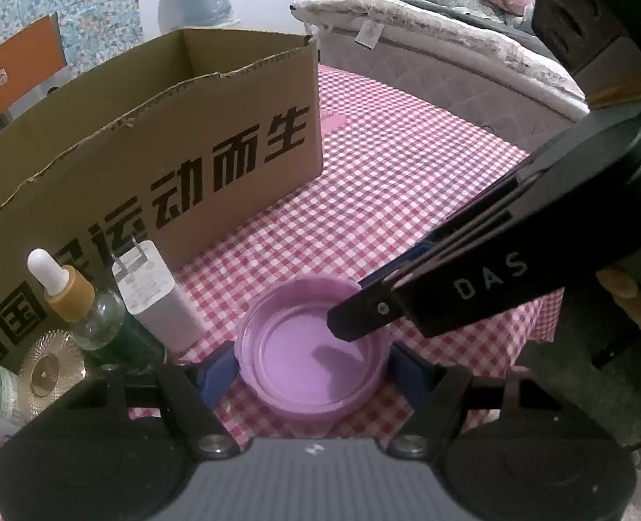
Of the surface at (322, 257) and the surface at (282, 294), the one in front from the camera's view is the surface at (282, 294).
From the camera's viewpoint, the farther of the surface at (317, 168) and the surface at (351, 245) is the surface at (317, 168).
The camera is separated from the surface at (178, 430) by 65 millimeters.
Measured point to point, the surface at (252, 278) and the surface at (317, 168) are 103 millimeters apart.
Looking through the camera, the surface at (464, 60) is about 461 millimeters away.
In camera coordinates, the surface at (252, 278) has a depth of 199 millimeters.
As the crow flies, the surface at (351, 245) to the surface at (282, 294) is 72 millimeters.
